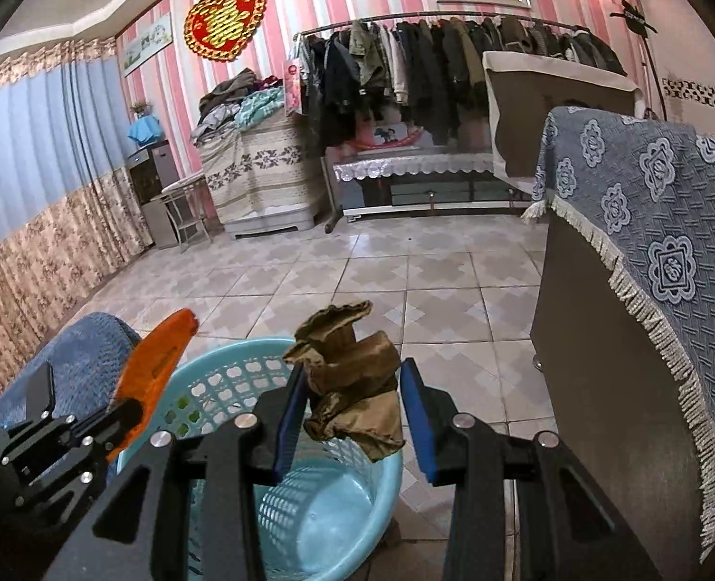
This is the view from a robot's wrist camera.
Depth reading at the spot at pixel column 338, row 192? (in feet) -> Around 6.8 feet
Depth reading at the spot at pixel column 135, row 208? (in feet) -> Around 7.4 feet
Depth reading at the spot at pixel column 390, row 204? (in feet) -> Around 6.1 feet
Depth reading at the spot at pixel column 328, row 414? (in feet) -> Around 0.3 feet
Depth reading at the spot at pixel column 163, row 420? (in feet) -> Around 0.8 feet
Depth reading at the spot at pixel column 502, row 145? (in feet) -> Around 4.1 feet
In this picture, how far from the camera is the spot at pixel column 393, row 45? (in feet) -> Around 3.9 feet
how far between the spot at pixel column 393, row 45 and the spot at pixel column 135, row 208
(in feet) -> Around 9.0 feet
